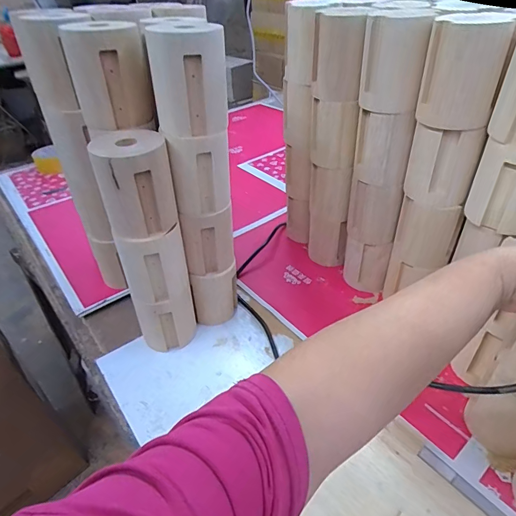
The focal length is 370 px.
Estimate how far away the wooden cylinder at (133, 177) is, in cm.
42.7
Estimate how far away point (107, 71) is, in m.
0.39
